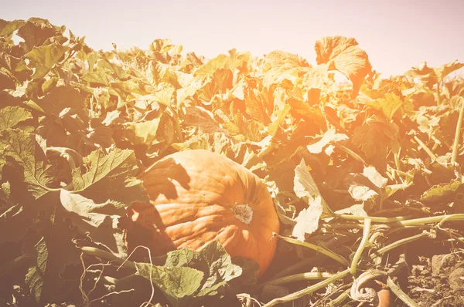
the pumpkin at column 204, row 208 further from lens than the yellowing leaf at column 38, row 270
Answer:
Yes
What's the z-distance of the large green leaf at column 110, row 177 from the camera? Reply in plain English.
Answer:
Somewhere near 89.7 centimeters.
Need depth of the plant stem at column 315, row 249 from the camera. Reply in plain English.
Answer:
It's roughly 101.4 centimeters from the lens.
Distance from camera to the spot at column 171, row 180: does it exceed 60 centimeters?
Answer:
Yes
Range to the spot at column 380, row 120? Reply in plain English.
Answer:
I'd say 124.8 centimeters.
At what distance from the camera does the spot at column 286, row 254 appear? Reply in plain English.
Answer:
116.8 centimeters from the camera.
